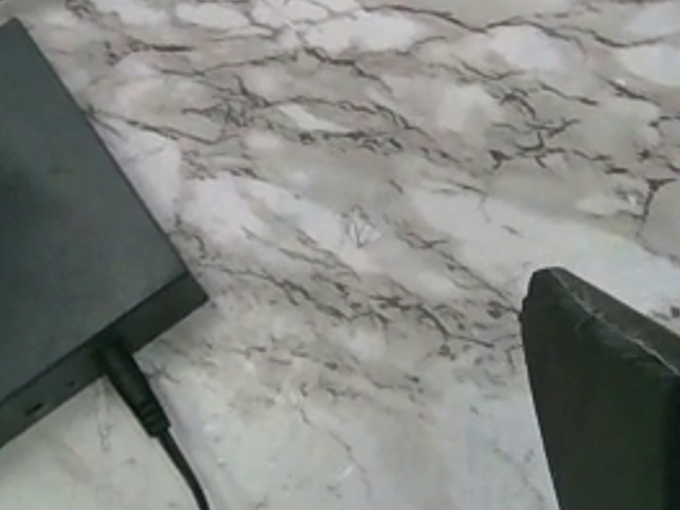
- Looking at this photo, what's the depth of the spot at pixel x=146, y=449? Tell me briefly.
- Depth: 27.0 centimetres.
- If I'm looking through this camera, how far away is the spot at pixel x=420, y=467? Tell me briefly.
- Approximately 26.0 centimetres.
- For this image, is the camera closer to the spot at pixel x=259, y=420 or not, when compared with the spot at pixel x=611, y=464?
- nope
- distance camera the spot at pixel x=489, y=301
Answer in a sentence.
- I'd estimate 27.2 centimetres.
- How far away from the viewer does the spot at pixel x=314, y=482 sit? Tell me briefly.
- 26.2 centimetres from the camera.
